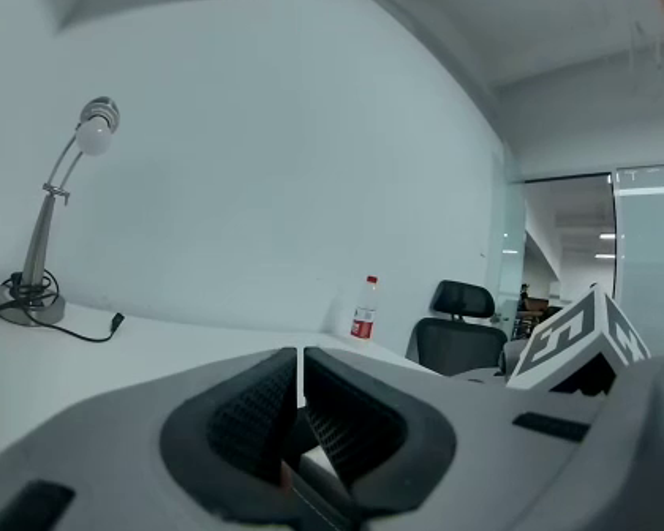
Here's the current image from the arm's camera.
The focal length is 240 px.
**Question:** From this vantage point, how far off is the spot at (410, 283)? (Unit: inches) A rough figure will do.
**Answer:** 43

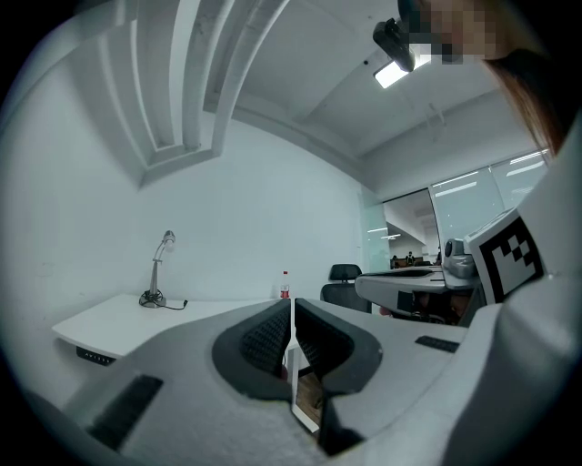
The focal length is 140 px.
**Question:** From this vantage point, how far off is the spot at (308, 144)? (Unit: inches) A rough figure will do.
**Answer:** 74

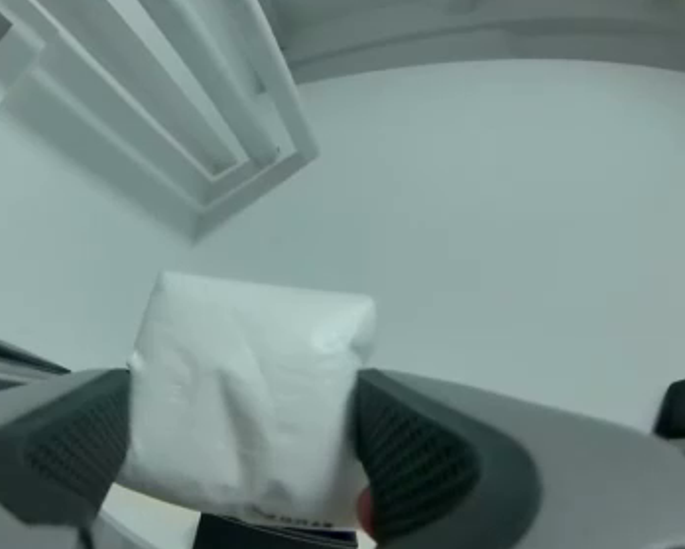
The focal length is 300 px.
**Question:** From this vantage point, how far off is the spot at (323, 126)? (Unit: inches) A rough figure will do.
**Answer:** 50

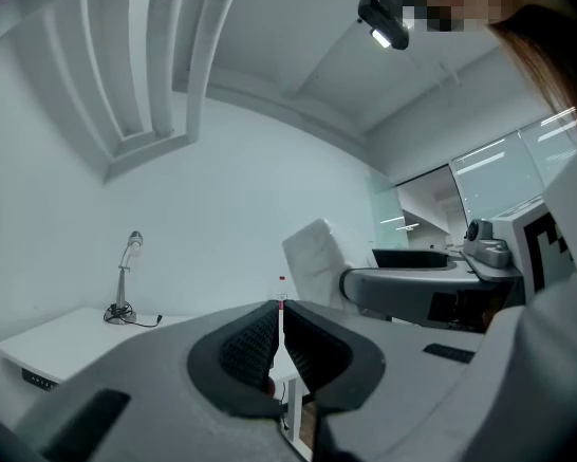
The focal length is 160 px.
**Question:** From this vantage point, how far off is the spot at (347, 272)? (Unit: inches) A rough figure will do.
**Answer:** 4

